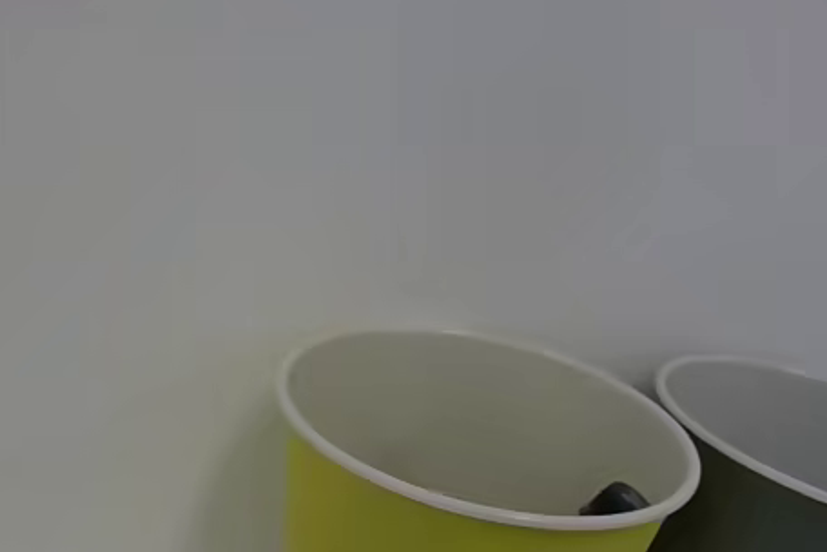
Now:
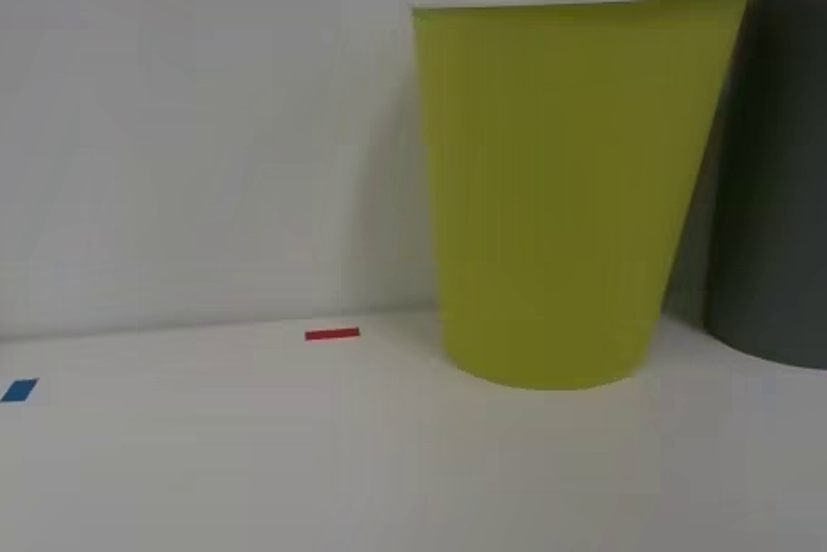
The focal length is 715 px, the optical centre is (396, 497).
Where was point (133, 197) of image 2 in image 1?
out of view
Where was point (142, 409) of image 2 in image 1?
out of view
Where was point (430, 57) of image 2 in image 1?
[303, 476]
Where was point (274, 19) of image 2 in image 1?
[105, 323]
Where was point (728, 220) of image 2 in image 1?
out of view
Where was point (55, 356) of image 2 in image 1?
out of view
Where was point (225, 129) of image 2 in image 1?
[24, 431]
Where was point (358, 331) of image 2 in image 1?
out of view
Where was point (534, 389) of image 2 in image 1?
out of view
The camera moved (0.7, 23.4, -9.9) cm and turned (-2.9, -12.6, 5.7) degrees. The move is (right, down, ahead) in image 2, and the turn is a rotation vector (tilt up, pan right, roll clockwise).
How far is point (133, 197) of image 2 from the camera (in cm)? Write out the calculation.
In image 1: out of view, so can't triangulate
Depth ≈ 55.7 cm
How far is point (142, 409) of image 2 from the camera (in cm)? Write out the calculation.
In image 1: out of view, so can't triangulate
Depth ≈ 50.3 cm
